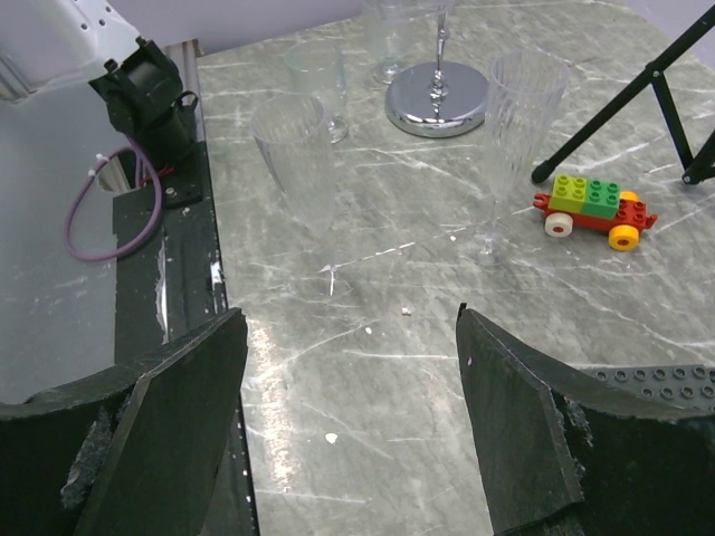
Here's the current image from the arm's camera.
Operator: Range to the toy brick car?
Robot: ~44.2 centimetres
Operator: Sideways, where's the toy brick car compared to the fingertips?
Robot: Right: 21.9 centimetres
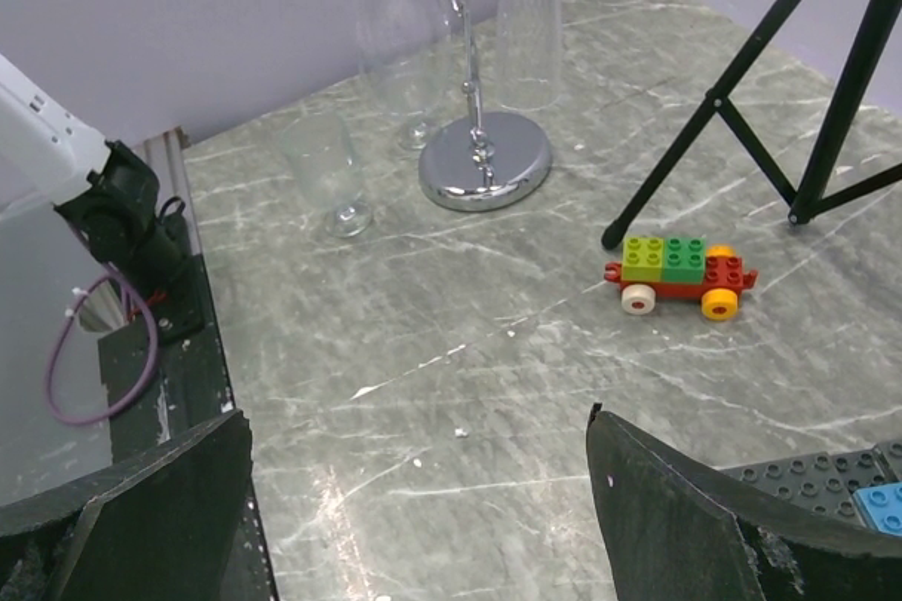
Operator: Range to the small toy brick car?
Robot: ~47.1 centimetres
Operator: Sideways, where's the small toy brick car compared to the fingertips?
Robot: Right: 18.2 centimetres
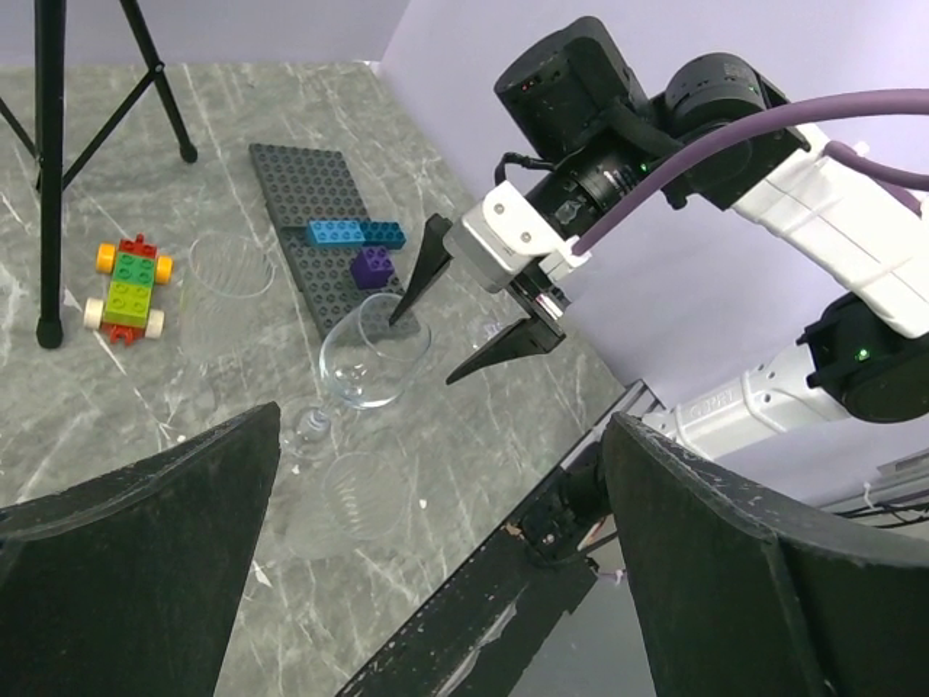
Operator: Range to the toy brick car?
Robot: ~48.7 centimetres
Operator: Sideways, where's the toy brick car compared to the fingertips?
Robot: Left: 28.8 centimetres
